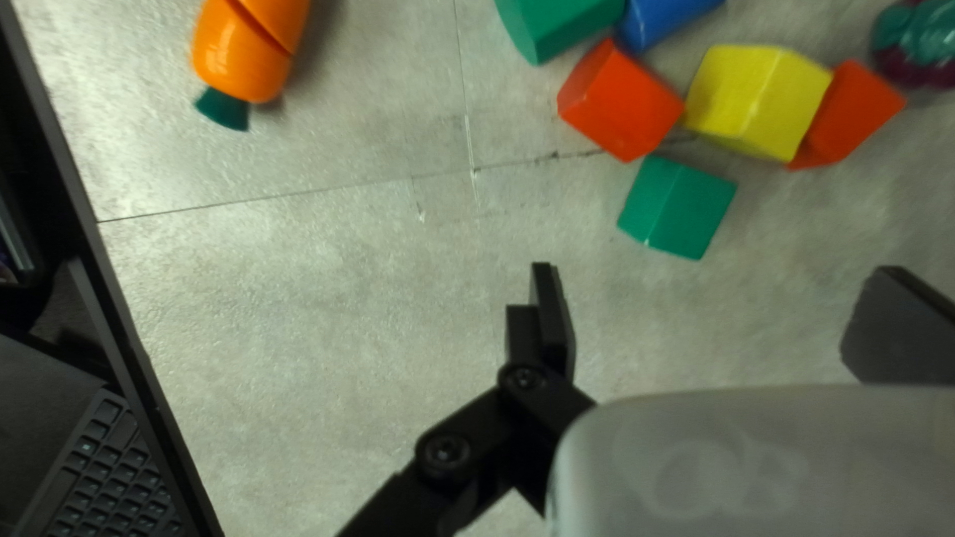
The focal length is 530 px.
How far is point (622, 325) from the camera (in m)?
0.296
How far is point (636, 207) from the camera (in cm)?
25.6
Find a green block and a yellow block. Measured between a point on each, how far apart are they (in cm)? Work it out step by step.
Green block: pixel (678, 200), depth ≈ 23.9 cm
Yellow block: pixel (757, 88), depth ≈ 22.4 cm
Offset across the image ≈ 5.3 cm
Depth offset = 23.9 − 22.4 = 1.5 cm
Straight-line distance = √(offset across the image² + depth offset²) = √(5.3² + 1.5²) = 5.5 cm
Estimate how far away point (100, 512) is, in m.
0.476
